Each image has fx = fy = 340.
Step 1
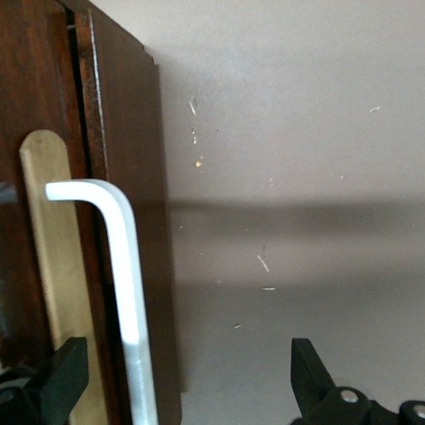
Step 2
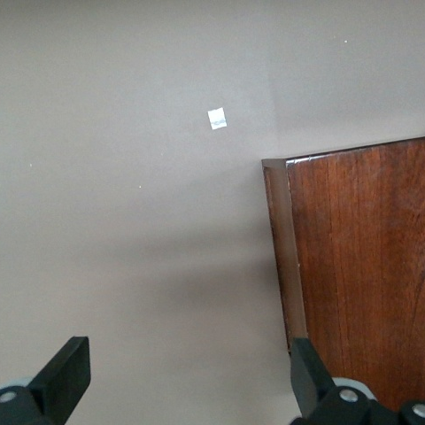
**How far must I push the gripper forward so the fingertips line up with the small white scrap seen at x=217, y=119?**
About 38.4 cm

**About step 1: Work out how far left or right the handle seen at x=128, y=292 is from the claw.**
Left: 2.3 cm

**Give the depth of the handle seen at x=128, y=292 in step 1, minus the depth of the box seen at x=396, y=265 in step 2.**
-22.0 cm

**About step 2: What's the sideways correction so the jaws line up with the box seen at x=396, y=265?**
Right: 20.2 cm

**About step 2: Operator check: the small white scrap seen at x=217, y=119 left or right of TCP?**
Right

